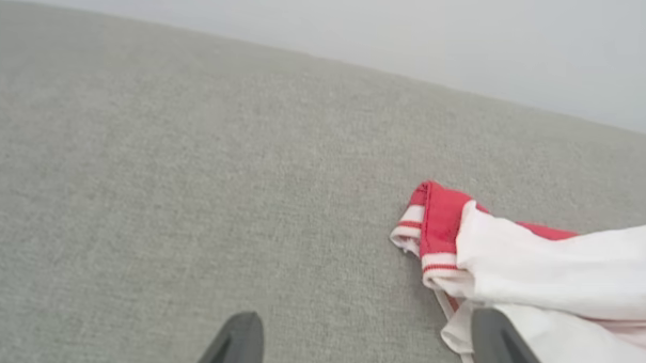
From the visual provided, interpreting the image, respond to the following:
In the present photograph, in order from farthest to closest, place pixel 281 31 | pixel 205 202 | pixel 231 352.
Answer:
pixel 281 31
pixel 205 202
pixel 231 352

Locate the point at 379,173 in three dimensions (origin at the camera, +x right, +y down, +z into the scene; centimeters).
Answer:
(3.3, -0.5, 30.3)

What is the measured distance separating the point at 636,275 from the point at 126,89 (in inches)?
12.21

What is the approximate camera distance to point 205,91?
1.181 ft

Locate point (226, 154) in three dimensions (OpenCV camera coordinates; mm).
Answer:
(-54, -15, 300)

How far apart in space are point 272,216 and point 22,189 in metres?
0.12

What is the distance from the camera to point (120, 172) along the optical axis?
0.28 meters

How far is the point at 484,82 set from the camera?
635mm

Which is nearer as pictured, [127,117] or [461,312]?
[461,312]

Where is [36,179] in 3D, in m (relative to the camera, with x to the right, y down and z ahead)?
(-0.141, -0.001, 0.268)

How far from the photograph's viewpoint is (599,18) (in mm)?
584

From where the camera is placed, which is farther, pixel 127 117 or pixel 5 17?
pixel 5 17

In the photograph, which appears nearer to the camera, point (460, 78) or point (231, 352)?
point (231, 352)

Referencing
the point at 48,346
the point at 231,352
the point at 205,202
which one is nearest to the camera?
the point at 231,352

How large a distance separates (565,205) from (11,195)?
0.973ft

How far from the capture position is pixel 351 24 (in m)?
0.61

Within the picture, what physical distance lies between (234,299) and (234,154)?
104 mm

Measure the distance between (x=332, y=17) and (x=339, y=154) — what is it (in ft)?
1.10

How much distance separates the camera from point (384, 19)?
23.69 inches

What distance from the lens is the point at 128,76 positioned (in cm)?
36.6

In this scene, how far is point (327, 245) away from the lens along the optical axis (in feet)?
0.82

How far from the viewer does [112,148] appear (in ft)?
0.96

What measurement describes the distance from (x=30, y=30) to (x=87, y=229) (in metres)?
0.24
